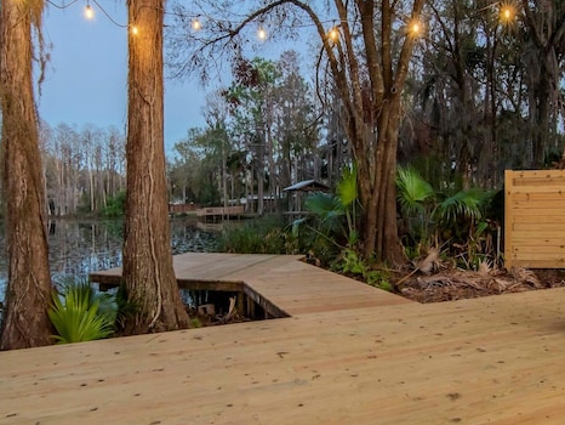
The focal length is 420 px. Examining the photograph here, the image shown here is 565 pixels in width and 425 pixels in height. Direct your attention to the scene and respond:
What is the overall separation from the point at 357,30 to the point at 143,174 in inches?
242

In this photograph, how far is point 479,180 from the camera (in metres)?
11.1

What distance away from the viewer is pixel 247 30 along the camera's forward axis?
6.99 metres

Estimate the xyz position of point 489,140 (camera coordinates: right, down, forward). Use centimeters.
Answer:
(527, -184, 1069)

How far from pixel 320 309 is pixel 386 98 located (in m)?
3.45

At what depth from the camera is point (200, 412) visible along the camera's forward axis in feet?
5.78

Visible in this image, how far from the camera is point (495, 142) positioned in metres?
11.4

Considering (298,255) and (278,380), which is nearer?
(278,380)

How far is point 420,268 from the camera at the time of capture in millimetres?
5402

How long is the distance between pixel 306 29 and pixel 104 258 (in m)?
7.61

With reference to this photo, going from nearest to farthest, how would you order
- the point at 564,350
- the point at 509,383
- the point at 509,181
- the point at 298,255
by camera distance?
the point at 509,383 → the point at 564,350 → the point at 509,181 → the point at 298,255

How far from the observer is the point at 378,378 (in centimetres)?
211

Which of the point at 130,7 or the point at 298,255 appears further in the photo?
the point at 298,255

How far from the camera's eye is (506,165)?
1249 centimetres

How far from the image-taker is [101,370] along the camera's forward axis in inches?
90.0

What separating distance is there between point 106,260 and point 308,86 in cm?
1656

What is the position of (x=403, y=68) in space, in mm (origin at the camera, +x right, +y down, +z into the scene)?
(1621, -1930, 5648)

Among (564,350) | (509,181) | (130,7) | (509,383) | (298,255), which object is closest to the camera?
(509,383)

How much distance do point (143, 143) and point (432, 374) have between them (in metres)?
2.52

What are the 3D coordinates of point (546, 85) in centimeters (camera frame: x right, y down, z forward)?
(592, -284, 943)

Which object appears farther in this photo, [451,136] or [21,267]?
[451,136]

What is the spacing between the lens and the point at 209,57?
22.7ft

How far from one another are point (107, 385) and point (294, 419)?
1003 mm
